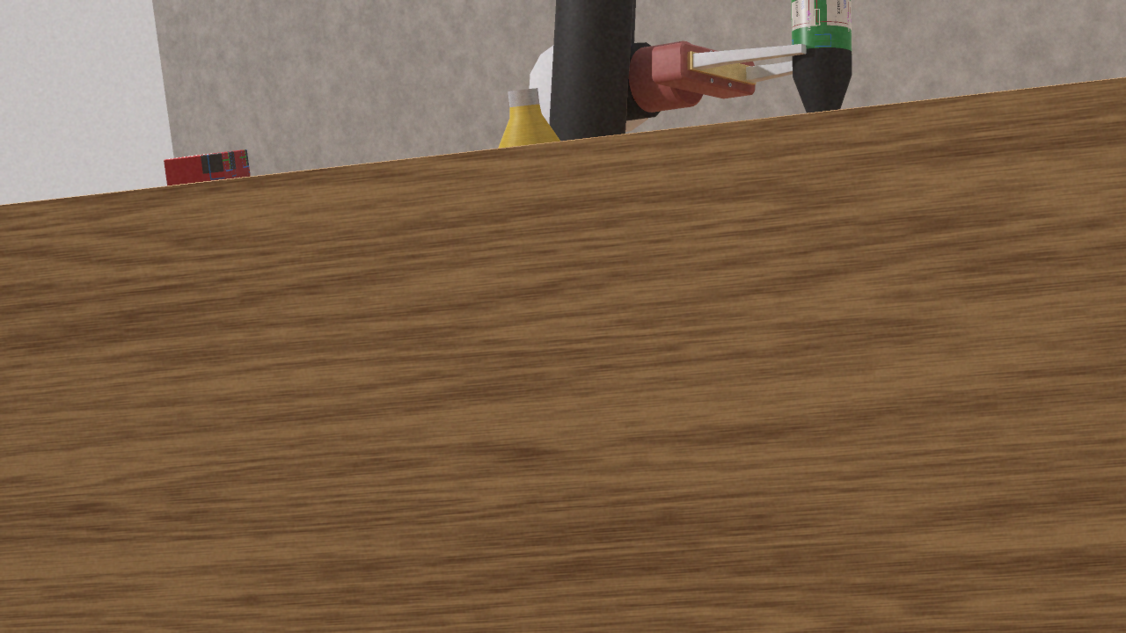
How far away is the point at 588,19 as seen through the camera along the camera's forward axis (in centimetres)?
203.1

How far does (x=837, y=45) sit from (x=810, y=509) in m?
0.784

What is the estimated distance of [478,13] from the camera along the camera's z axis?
5.991 metres

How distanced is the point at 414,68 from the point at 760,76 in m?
4.253

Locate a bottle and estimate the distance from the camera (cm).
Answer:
(822, 52), 194.3 cm

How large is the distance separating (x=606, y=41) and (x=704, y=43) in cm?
341.5

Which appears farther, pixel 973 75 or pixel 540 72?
pixel 973 75

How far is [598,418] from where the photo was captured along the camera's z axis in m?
1.304

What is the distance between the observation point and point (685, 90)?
2070 mm

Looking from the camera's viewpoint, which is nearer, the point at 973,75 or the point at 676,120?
the point at 973,75

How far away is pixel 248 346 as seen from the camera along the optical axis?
1354mm

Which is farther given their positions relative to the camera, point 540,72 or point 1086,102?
point 540,72

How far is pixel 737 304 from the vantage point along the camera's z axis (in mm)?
1272

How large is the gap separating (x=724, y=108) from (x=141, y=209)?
4.127 metres

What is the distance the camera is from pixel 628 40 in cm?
205.9

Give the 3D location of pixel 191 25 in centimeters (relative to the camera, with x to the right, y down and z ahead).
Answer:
(-134.0, -104.8, 700.8)

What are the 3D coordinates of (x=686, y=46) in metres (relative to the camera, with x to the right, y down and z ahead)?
(0.127, -0.279, 2.005)

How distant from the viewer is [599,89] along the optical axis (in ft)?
6.708
